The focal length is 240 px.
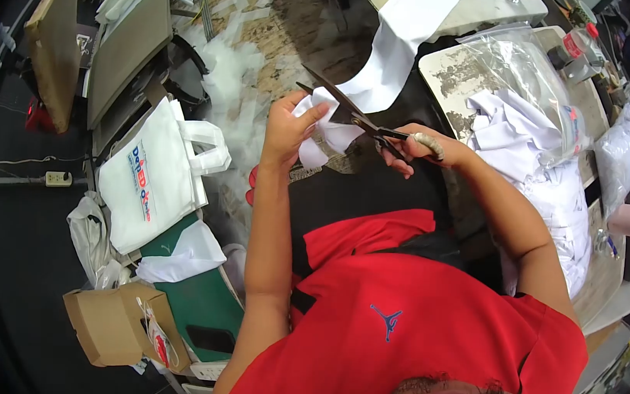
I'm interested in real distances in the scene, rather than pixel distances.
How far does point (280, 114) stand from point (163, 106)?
1.243 feet

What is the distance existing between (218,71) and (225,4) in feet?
2.278

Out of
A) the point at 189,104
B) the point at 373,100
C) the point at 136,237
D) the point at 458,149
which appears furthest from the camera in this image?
the point at 189,104

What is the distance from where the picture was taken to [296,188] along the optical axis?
665 mm

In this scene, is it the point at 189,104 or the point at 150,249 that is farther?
the point at 189,104

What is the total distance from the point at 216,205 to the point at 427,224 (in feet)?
4.022

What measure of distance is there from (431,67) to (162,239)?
76.5 centimetres

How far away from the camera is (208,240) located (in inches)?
20.42

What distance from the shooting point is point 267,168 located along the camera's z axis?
351 mm

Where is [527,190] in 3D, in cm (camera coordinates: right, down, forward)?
(38.2, -0.8, 30.3)

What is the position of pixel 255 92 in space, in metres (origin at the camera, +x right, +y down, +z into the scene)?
(-0.361, -0.625, 1.310)

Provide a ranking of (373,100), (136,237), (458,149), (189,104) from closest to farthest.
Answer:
1. (458,149)
2. (373,100)
3. (136,237)
4. (189,104)

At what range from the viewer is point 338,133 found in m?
0.382

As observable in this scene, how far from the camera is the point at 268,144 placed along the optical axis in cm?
33.9

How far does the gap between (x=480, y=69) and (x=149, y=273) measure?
38.86 inches

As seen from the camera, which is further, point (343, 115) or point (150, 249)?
point (150, 249)

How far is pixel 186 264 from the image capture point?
0.526 meters

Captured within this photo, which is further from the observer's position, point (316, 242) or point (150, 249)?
point (150, 249)

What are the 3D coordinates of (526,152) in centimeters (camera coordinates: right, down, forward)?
(36.9, -7.5, 28.9)

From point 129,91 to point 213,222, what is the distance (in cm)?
101.1

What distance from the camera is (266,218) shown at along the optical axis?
37.0cm

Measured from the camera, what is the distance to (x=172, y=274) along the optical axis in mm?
540

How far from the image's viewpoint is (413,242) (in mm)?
434
